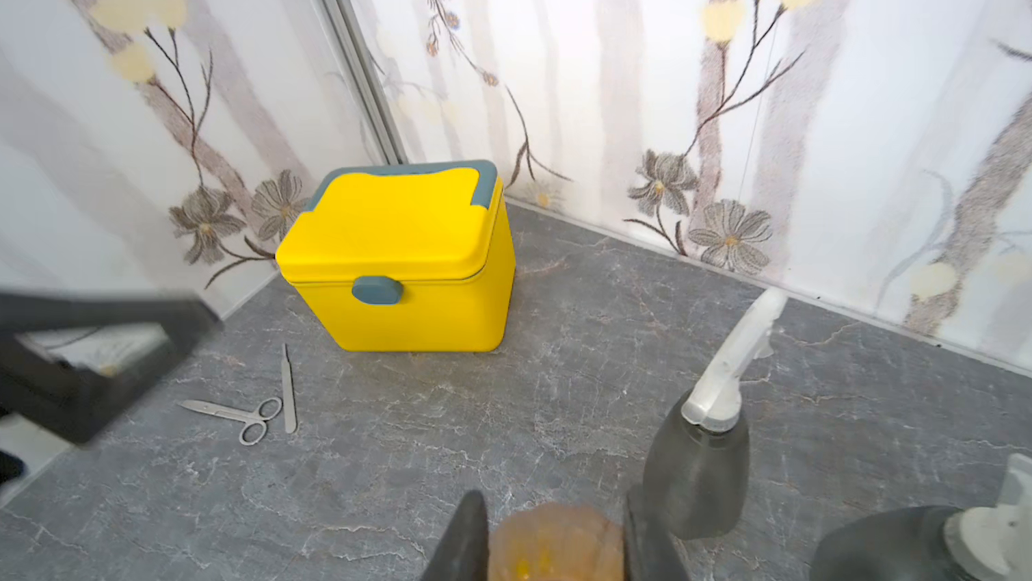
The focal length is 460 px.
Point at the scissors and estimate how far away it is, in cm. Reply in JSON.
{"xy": [253, 417], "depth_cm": 51.7}
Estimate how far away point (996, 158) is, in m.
0.39
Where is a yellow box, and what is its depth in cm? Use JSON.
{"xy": [399, 252], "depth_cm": 44.4}
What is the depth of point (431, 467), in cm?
45.7
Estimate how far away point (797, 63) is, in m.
0.43
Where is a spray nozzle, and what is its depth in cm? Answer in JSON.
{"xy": [713, 400], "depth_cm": 28.7}
